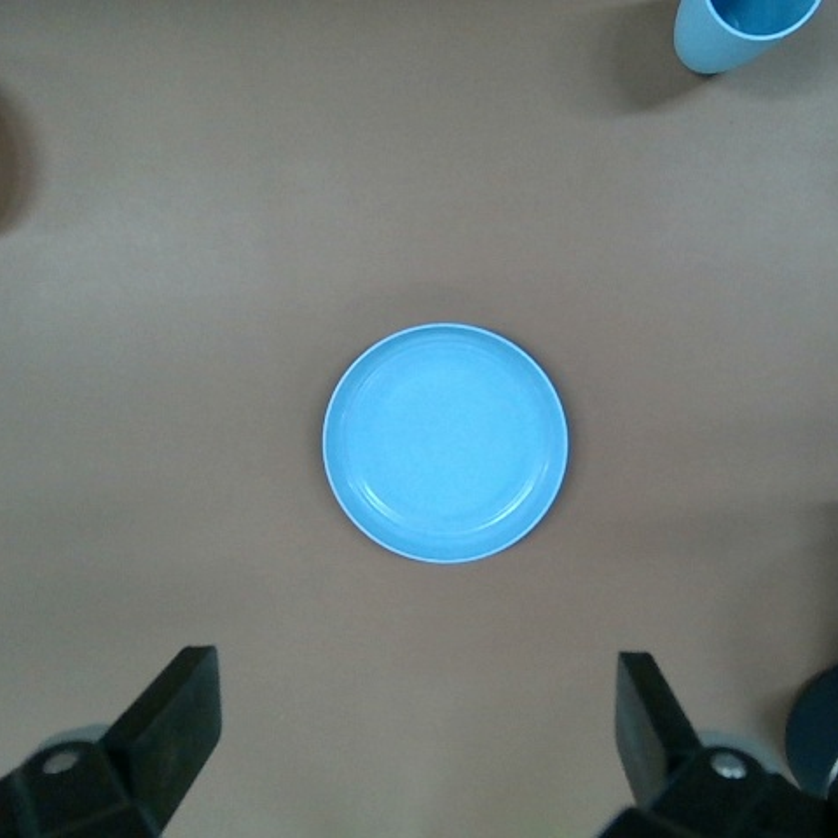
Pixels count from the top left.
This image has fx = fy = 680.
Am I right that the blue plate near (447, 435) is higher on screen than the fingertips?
Yes.
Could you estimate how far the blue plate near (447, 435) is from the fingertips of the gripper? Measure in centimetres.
39.8 cm.
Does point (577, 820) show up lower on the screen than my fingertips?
Yes.
